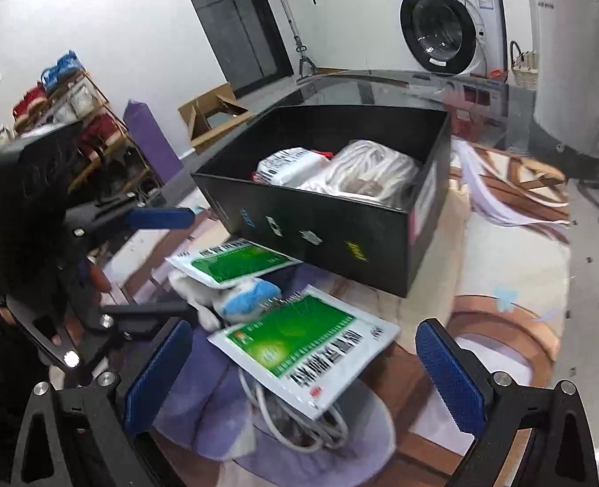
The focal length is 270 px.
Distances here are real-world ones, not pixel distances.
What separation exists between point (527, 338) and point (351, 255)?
12.7 centimetres

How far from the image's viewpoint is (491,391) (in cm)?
5.6

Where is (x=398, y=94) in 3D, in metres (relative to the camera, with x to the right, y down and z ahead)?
(0.179, -0.273, 0.423)

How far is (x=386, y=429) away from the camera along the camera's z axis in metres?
0.115

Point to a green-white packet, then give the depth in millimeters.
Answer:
[233, 261], 196 millimeters

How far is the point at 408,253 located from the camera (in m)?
0.135

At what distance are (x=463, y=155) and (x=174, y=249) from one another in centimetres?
32.6

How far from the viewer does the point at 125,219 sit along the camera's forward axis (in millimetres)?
193

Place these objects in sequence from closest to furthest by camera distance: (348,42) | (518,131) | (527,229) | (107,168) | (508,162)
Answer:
(527,229), (508,162), (518,131), (107,168), (348,42)

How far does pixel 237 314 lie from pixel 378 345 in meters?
0.080

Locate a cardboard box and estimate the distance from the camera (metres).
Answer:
(212, 115), 1.316 metres

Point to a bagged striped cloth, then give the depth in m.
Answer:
(372, 172), 0.184 m

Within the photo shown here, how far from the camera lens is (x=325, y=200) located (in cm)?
13.8

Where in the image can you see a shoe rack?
(82, 124)

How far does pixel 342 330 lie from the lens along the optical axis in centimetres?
14.5

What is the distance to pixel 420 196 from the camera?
0.418 feet

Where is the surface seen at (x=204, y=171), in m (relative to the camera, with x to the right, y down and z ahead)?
(-0.082, -0.062, 0.220)

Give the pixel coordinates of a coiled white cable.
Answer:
(317, 427)

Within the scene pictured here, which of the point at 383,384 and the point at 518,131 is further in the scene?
the point at 518,131

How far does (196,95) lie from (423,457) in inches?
67.24

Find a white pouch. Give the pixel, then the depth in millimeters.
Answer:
(286, 166), 216 millimeters

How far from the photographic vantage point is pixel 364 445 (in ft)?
0.370

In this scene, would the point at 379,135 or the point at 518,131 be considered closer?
the point at 379,135
